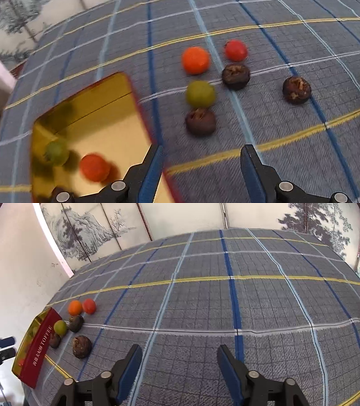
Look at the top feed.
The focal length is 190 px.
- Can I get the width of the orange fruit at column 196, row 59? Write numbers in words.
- Four centimetres.
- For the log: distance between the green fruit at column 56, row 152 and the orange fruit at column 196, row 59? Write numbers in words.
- Twenty-three centimetres.
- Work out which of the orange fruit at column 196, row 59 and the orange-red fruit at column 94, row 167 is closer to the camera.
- The orange-red fruit.
